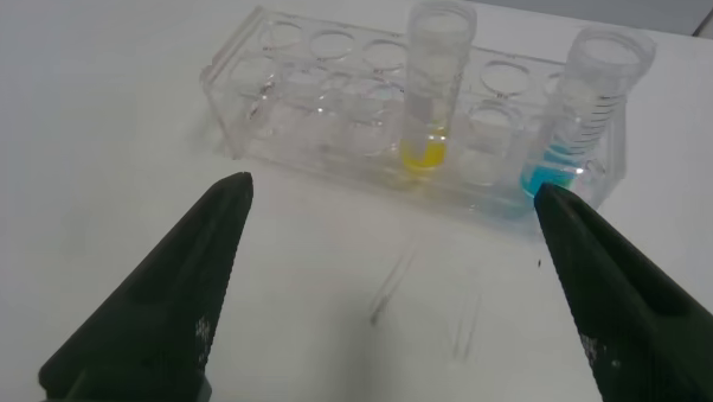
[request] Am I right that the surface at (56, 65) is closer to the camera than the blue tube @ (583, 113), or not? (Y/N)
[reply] N
